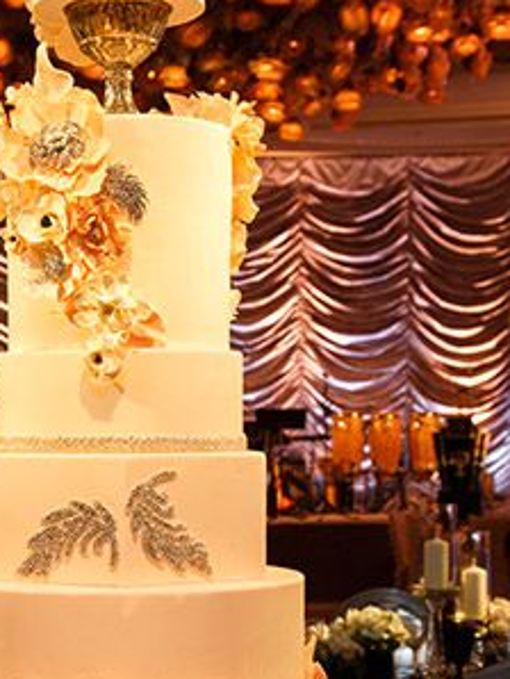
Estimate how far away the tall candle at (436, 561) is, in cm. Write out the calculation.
Edges: (437, 536), (436, 592)
Actual size ≈ 17.8 cm
Size in the image = √((437 − 436)² + (592 − 536)²) = 56 px
Focal length ≈ 1730 px
Distance = focal length × actual size / size in the image = 1730 × 17.8 / 56 = 549.9 cm
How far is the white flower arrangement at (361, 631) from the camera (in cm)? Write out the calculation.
Edges: (313, 648), (404, 620)
Actual size ≈ 30.3 cm
Size in the image = √((404 − 313)² + (648 − 620)²) = 95 px
Distance = focal length × actual size / size in the image = 1730 × 30.3 / 95 = 551.8 cm
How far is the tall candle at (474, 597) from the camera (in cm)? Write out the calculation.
Edges: (474, 564), (474, 622)
Actual size ≈ 18.3 cm
Size in the image = 622 − 564 = 58 px
Distance = focal length × actual size / size in the image = 1730 × 18.3 / 58 = 545.8 cm
